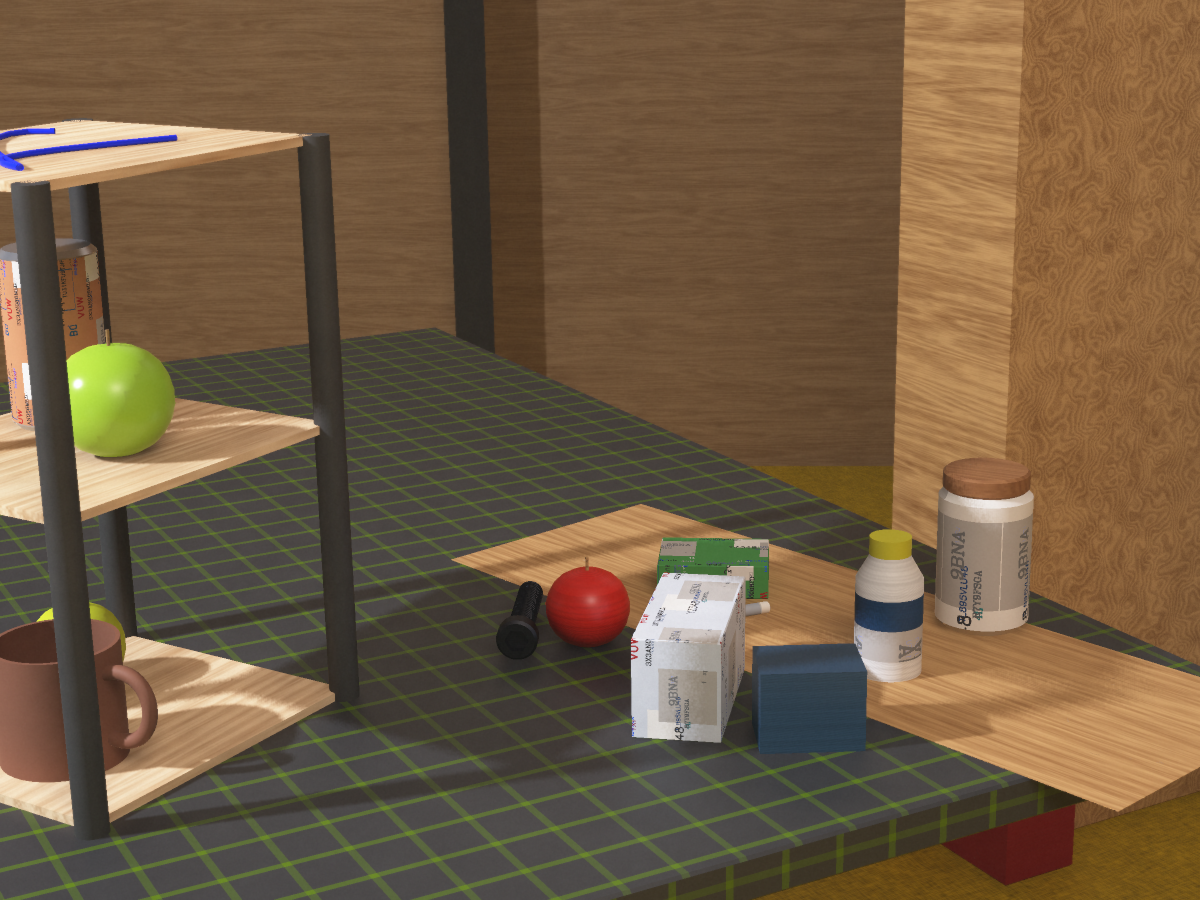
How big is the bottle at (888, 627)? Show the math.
Real span ≈ 10.9 cm
Edges: (887, 681), (891, 529)
Span in pixels = √((891 − 887)² + (681 − 529)²) = 152 px
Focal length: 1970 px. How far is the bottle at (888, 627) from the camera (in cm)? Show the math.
Depth = focal length × real span / span in pixels = 1970 × 10.9 / 152 = 141.3 cm
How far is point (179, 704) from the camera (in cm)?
137.0
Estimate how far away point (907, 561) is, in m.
1.391
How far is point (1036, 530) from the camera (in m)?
2.736
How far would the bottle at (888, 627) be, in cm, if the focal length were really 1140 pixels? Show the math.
Depth = focal length × real span / span in pixels = 1140 × 10.9 / 152 = 81.8 cm
